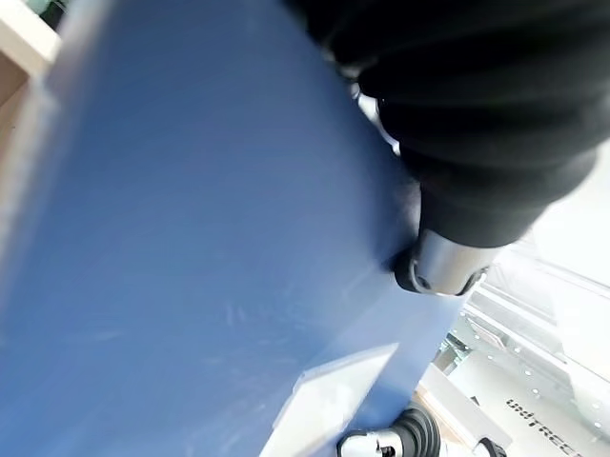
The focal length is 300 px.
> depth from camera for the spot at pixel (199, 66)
The camera is 6.4 cm from the spot at pixel (199, 66).
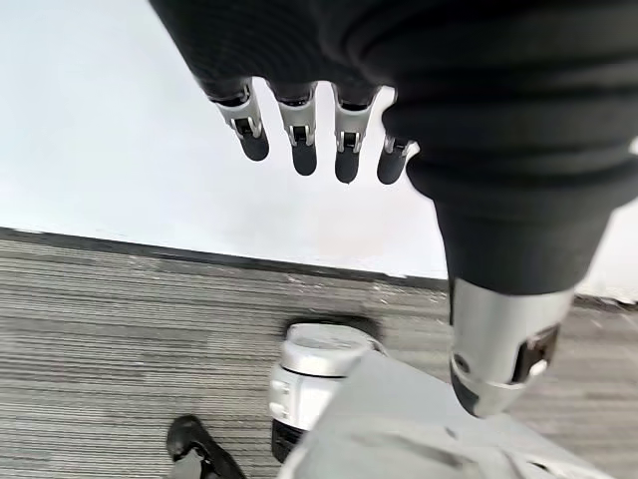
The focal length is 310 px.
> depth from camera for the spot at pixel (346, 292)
The camera is 59.9 cm from the spot at pixel (346, 292).
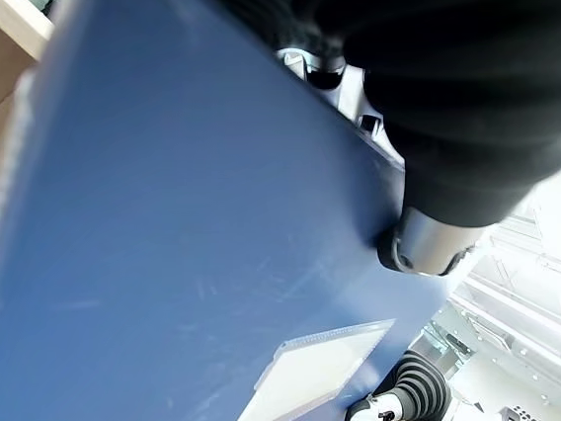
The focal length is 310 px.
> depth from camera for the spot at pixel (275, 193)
The camera is 8.0 cm from the spot at pixel (275, 193).
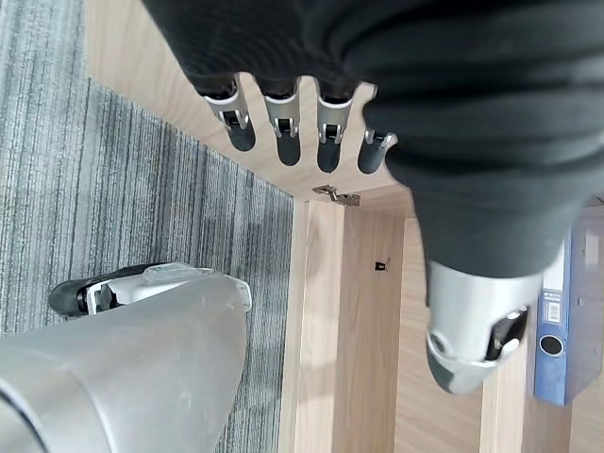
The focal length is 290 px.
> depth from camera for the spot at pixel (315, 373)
The camera is 64.6 cm from the spot at pixel (315, 373).
